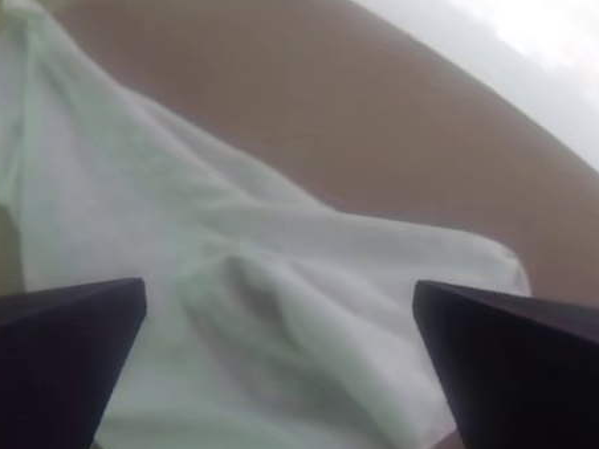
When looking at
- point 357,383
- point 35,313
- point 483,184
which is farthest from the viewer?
point 483,184

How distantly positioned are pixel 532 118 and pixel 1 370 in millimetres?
383

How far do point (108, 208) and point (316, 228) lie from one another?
6.20 inches

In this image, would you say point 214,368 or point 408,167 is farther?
point 408,167

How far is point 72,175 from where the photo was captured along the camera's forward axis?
0.33m

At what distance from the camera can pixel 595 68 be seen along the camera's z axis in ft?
1.49

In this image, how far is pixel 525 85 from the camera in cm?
53.9

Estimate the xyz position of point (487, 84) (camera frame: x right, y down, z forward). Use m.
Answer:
(0.163, -0.117, 0.356)

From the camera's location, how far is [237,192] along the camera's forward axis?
32.2 cm

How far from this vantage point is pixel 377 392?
0.25m

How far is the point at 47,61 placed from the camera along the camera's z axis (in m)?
0.39

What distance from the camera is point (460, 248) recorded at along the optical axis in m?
0.27

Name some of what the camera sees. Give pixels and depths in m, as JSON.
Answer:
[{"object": "wrinkled cloth", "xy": [241, 334], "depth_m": 0.276}]

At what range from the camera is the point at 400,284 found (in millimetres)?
268

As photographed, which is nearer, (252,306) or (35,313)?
(35,313)

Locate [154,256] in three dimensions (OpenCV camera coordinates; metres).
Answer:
(-0.099, 0.023, 0.301)

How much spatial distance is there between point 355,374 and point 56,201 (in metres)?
0.26

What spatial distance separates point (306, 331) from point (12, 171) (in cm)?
28.5
